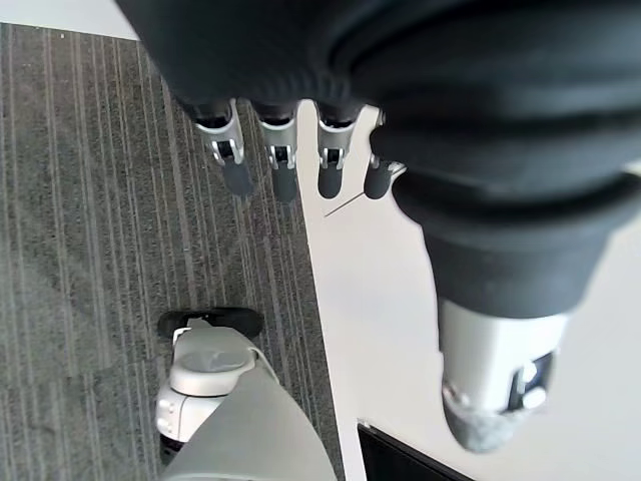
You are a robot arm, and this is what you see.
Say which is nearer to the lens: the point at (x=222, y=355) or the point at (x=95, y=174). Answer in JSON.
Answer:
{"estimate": "point at (x=222, y=355)"}
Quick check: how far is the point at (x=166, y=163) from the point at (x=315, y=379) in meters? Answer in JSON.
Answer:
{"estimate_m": 0.569}
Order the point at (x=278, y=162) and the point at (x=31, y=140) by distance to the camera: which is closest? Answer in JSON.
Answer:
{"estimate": "point at (x=278, y=162)"}
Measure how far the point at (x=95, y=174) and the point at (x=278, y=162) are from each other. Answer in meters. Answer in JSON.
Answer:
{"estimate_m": 0.604}
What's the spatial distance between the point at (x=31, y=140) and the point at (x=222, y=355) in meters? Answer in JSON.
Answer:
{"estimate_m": 0.590}
